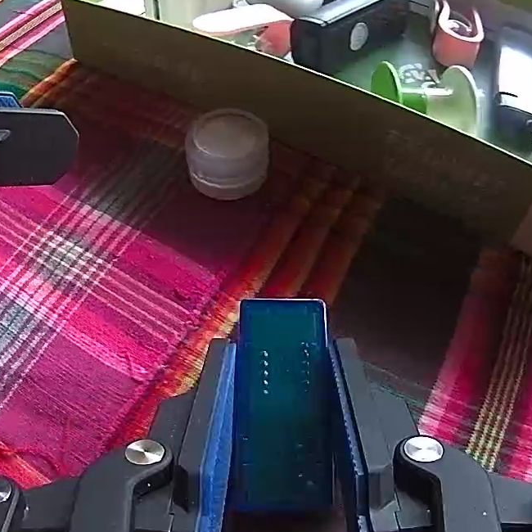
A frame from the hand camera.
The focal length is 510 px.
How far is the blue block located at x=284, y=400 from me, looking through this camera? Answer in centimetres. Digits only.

10.8

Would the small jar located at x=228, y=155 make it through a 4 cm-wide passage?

yes

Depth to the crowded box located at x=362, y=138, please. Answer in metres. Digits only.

0.160

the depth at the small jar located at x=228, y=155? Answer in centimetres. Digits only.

15.4

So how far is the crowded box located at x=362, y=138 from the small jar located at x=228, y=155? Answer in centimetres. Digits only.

4.3

